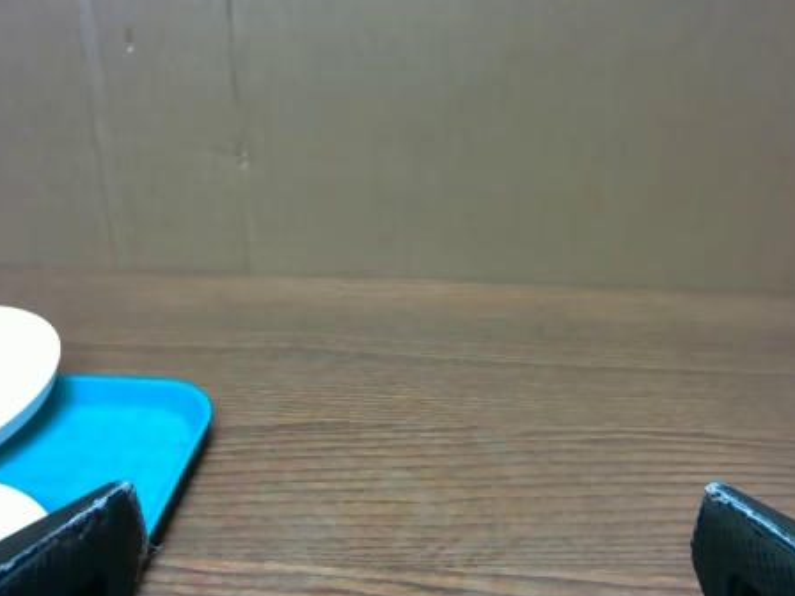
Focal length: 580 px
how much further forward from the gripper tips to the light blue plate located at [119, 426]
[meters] approximately 0.246 meters
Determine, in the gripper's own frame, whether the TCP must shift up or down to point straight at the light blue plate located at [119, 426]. down
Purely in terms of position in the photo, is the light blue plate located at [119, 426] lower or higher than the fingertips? higher
